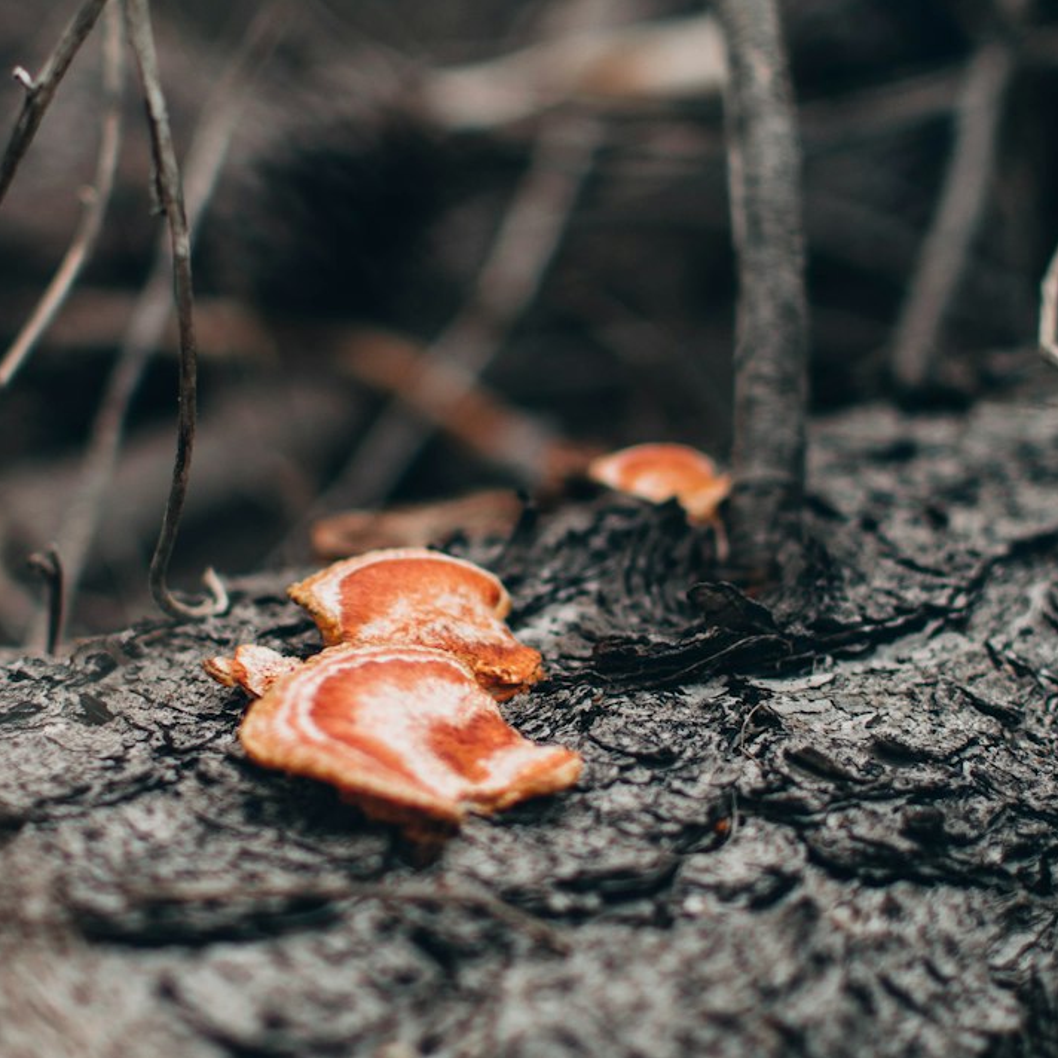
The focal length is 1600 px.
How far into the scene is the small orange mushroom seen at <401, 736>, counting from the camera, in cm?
about 20.3 centimetres
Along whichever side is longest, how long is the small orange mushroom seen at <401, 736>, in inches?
about 1.7 inches
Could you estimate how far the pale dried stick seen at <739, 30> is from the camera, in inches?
about 10.2 inches
